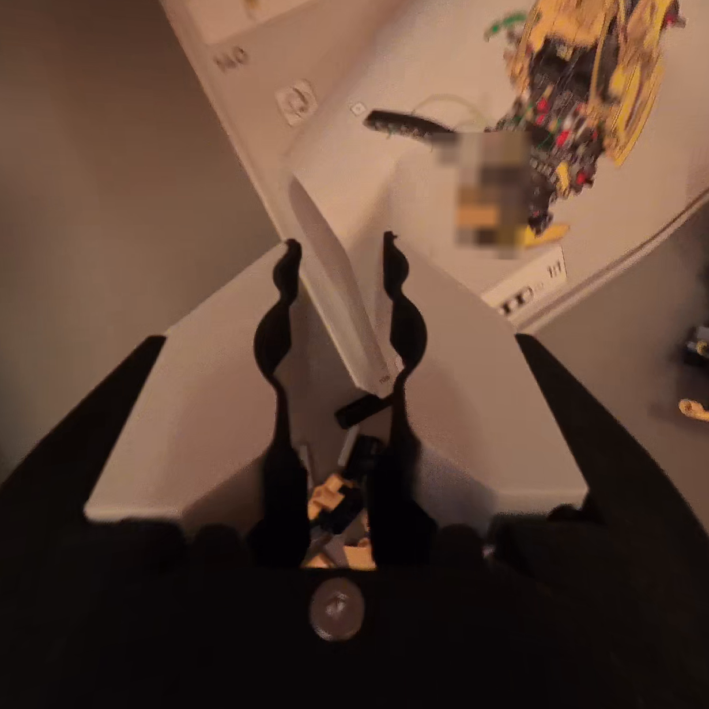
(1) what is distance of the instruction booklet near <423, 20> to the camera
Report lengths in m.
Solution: 0.171 m
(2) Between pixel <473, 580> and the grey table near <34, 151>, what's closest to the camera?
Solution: Pixel <473, 580>
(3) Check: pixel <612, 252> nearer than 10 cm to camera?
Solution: Nope
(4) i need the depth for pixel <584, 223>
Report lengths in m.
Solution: 0.228 m
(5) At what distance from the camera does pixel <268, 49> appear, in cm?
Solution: 17.5 cm
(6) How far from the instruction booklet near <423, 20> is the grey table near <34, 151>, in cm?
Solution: 16.4 cm
